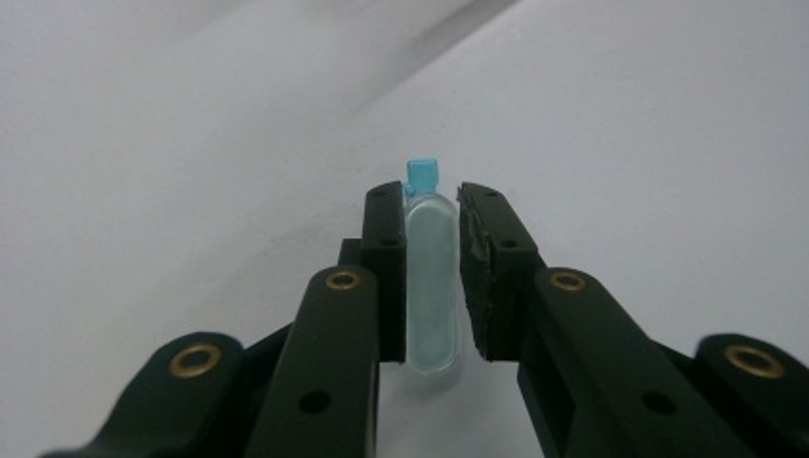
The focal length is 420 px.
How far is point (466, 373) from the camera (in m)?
0.116
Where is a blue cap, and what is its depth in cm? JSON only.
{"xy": [422, 166], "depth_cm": 10.4}
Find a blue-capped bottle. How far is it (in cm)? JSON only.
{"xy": [430, 214], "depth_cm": 10.0}
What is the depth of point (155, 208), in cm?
13.6
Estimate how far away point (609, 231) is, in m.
0.135
